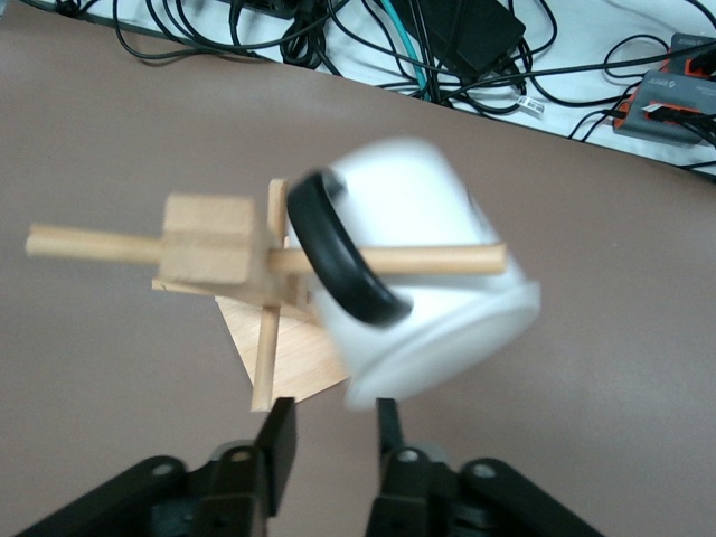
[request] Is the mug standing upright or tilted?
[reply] The mug is tilted over on its side.
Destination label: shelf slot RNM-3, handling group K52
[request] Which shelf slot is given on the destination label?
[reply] Slot RNM-3
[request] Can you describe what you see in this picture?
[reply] A white mug with a black handle hangs tilted on a wooden peg stand on a brown surface, with your black gripper fingers in front and a tangle of cables behind.
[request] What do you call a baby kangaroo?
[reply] A joey
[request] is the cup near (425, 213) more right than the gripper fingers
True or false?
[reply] True
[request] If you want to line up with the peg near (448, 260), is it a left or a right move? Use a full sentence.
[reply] To reach the peg near (448, 260), the hand has to go right.
